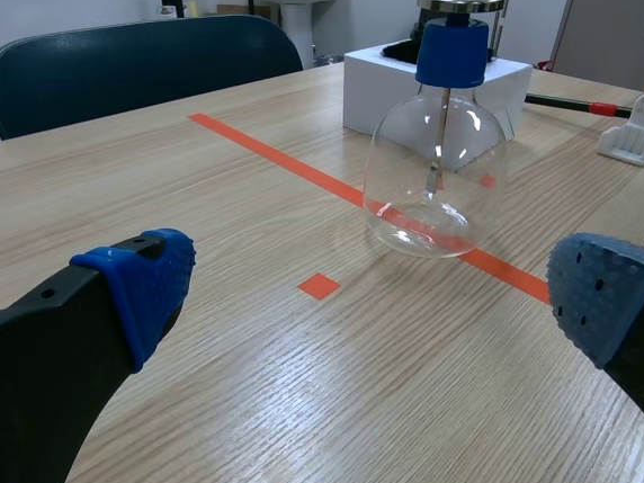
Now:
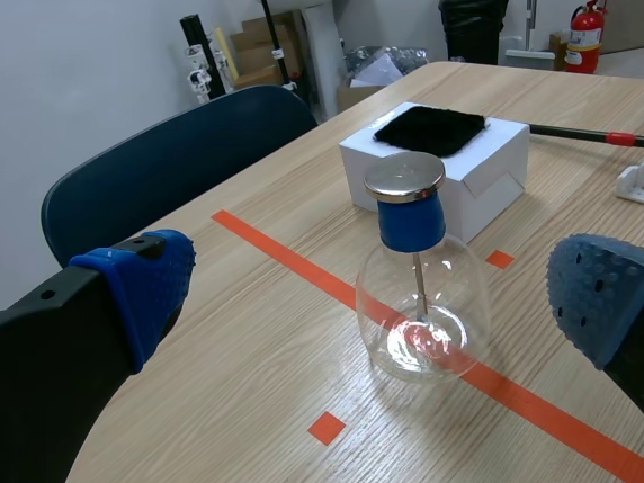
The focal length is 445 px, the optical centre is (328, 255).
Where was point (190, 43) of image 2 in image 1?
[164, 2]
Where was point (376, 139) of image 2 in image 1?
[384, 54]
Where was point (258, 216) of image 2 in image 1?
[241, 122]
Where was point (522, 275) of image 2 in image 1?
[516, 194]
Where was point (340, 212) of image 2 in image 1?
[329, 130]
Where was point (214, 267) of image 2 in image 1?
[189, 153]
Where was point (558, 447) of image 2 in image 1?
hidden
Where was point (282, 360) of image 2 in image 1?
[267, 230]
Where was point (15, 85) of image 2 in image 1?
out of view
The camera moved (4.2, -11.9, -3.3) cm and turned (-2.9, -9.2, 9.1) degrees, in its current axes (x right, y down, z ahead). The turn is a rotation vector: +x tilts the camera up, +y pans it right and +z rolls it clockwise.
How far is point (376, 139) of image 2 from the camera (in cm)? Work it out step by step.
Match in image 1: (384, 54)
Lens distortion: small
Corrected for the turn = (384, 54) rotated by (2.9, 9.2, -9.1) degrees = (424, 7)
Shift in y = 7 - 139 = -132 px
Pixels from centre = 7 - 255 = -248 px
Depth = (focal length * move down - pixels from centre * move ahead) / shift = (445 * (-11.9) - (-248) * (-3.3)) / (-132) = (-5295.5 - 818.4) / (-132) = -6113.9 / (-132) = 46.3 cm
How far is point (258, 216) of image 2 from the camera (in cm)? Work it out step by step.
Match in image 1: (241, 122)
Lens distortion: small
Corrected for the turn = (241, 122) rotated by (2.9, 9.2, -9.1) degrees = (291, 110)
Shift in y = 110 - 216 = -106 px
Pixels from centre = 110 - 255 = -145 px
Depth = (focal length * move down - pixels from centre * move ahead) / shift = (445 * (-11.9) - (-145) * (-3.3)) / (-106) = (-5295.5 - 478.5) / (-106) = -5774 / (-106) = 54.5 cm
